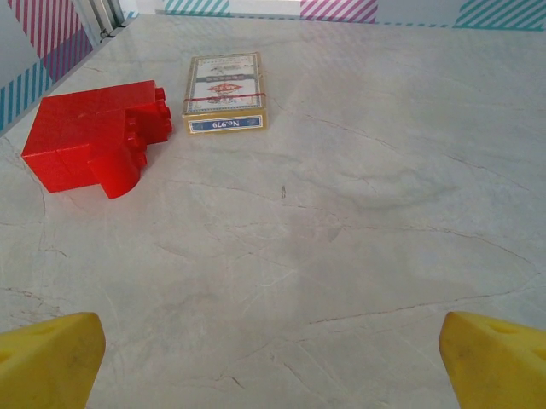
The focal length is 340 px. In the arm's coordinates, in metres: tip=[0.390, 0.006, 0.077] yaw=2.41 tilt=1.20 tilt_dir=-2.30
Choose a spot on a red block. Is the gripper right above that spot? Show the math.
Red block: at (90, 136)
Spot straight below the gripper: (272, 389)
Offset right in the picture ≈ -0.106 m
Offset up in the picture ≈ 0.127 m
Picture right, in the arm's axes = (cos(yaw), sin(yaw)) = (cos(2.41), sin(2.41)) = (-0.744, 0.668)
Picture up, in the arm's axes = (-sin(yaw), cos(yaw)) = (-0.668, -0.744)
Move = offset right · picture right + offset up · picture up = -0.106 · (-0.744, 0.668) + 0.127 · (-0.668, -0.744) = (-0.006, -0.165) m
Target = tip + move = (0.390, 0.006) + (-0.006, -0.165) = (0.384, -0.159) m
Distance to move = √((-0.006)² + (-0.165)²) = 0.165 m
Lined up (within 0.02 m)? 0.165 ≥ 0.02, so no
